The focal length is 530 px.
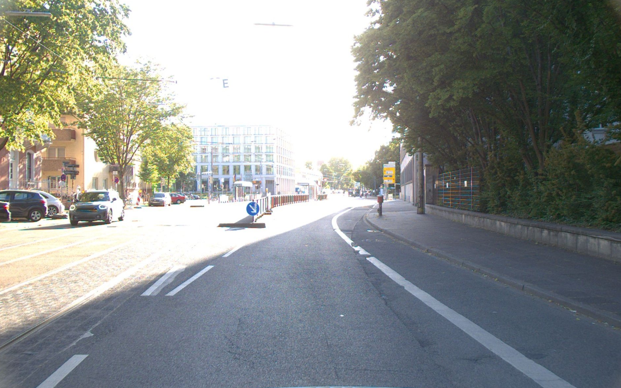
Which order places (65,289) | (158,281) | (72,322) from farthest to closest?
(158,281) → (65,289) → (72,322)

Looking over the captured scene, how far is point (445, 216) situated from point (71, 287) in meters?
22.0

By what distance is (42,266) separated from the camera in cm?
1107

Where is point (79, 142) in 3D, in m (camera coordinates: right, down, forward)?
(-22.62, -4.85, 52.23)

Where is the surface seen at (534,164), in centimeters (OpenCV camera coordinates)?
(764, -97, 1801)

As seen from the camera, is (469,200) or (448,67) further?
(469,200)

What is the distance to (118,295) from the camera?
7884mm

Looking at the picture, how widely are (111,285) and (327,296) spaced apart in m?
3.62

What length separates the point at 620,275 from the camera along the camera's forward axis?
30.8 feet

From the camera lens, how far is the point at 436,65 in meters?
15.8

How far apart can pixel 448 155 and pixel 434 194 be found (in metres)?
7.30

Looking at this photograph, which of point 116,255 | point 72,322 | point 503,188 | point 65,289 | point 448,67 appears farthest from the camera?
point 503,188

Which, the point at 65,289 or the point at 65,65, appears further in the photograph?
the point at 65,65

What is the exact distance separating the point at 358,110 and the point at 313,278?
63.3ft

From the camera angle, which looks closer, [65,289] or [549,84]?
[65,289]

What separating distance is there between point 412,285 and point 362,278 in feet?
3.53

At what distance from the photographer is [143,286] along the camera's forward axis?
859 centimetres

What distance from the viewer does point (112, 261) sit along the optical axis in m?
11.5

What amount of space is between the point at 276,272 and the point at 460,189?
60.5 feet

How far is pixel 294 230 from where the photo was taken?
21398 millimetres

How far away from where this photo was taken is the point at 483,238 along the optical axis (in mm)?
16425

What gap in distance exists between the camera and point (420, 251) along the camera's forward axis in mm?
14780

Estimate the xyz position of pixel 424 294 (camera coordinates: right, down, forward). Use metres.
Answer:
(1.79, 1.50, 8.35)
